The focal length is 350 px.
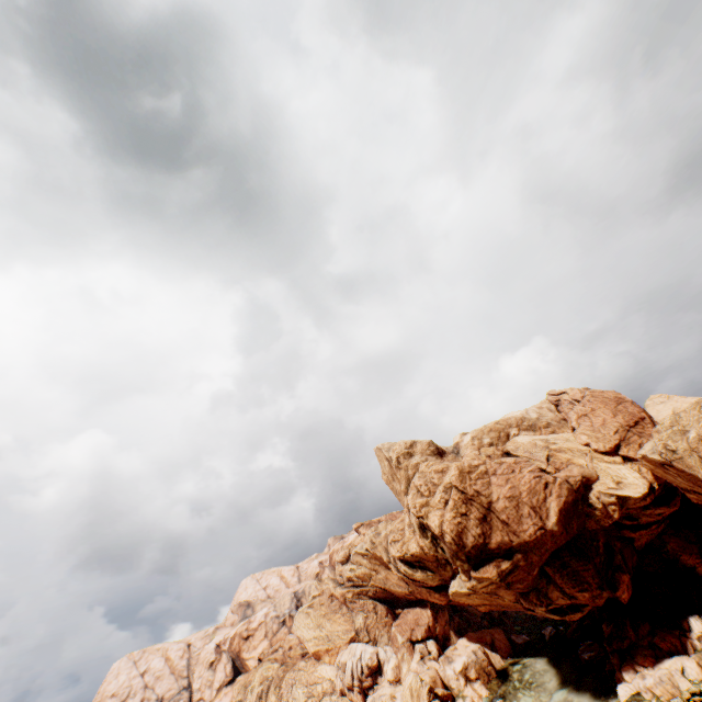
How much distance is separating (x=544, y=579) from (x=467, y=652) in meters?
27.6

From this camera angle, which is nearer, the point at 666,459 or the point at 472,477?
the point at 666,459

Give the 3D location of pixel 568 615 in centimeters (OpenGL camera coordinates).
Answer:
(3193, -3884, -5147)

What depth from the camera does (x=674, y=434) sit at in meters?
40.2

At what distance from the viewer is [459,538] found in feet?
157

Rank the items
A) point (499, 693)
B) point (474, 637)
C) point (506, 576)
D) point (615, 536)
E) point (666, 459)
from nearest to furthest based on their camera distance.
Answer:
1. point (666, 459)
2. point (506, 576)
3. point (615, 536)
4. point (499, 693)
5. point (474, 637)

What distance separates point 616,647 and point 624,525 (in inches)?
661

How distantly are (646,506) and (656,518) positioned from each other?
2308 mm

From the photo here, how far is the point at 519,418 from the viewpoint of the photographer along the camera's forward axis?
65.8 metres

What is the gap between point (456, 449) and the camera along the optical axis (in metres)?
67.4

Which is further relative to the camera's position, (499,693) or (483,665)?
(483,665)

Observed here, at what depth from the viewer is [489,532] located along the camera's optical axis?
47.4 m

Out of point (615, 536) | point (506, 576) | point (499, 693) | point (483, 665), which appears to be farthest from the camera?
point (483, 665)

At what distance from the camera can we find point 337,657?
78.5 m

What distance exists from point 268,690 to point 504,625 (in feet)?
175

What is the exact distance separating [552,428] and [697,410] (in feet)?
82.6

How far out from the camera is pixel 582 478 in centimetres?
4953

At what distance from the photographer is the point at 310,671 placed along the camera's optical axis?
7906 centimetres

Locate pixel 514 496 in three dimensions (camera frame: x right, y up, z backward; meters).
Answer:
(22.26, -19.73, -47.66)

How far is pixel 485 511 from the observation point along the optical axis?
4841 cm

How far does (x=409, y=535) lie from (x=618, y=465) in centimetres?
3866

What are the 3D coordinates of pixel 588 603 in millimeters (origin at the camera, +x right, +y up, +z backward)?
(34462, -36691, -50938)

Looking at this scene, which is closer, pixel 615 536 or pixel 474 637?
pixel 615 536
